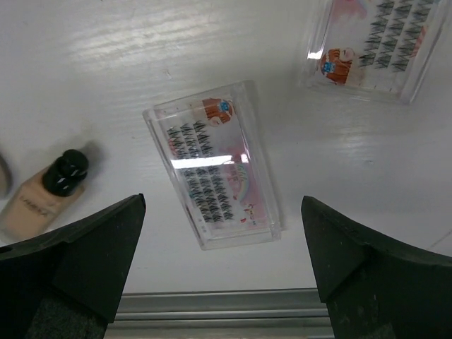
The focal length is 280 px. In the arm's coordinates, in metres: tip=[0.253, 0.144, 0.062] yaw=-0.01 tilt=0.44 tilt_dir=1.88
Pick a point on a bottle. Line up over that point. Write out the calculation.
Bottle: pixel (47, 193)
Going straight down, the gripper lands at: (234, 163)
Gap right in the image ~ -0.125 m
Gap up in the image ~ -0.016 m
Image right, in the arm's axes = (cos(yaw), sin(yaw)) = (cos(-0.01), sin(-0.01)) = (1.000, -0.010)
Image up, in the arm's axes = (-sin(yaw), cos(yaw)) = (0.010, 1.000)
Move = gap right * image right + gap up * image up = -0.125 * (1.000, -0.010) + (-0.016) * (0.010, 1.000) = (-0.125, -0.015) m
Target = tip + move = (0.253, 0.144) + (-0.125, -0.015) = (0.128, 0.129) m
Length of the move = sqrt((-0.125)**2 + (-0.015)**2) = 0.126 m
Lined up before the move (within 0.02 m)? 0.126 >= 0.02, so no
